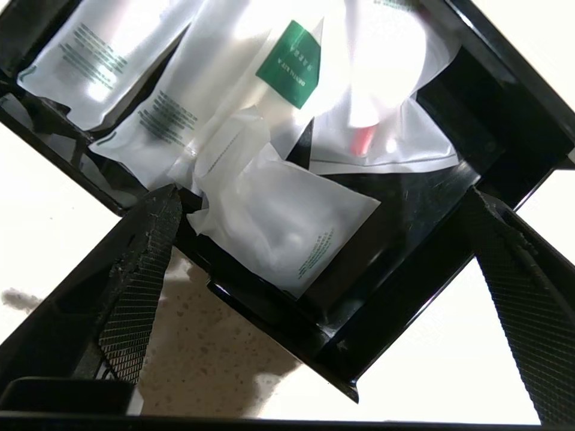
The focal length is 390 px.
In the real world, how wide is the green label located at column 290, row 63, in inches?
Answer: 1.0 inches.
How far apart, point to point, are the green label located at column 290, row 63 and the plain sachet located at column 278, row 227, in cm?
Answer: 7.4 centimetres.
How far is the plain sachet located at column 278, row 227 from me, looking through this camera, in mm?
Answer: 177 millimetres.
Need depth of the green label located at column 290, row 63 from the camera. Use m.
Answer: 0.173 metres.
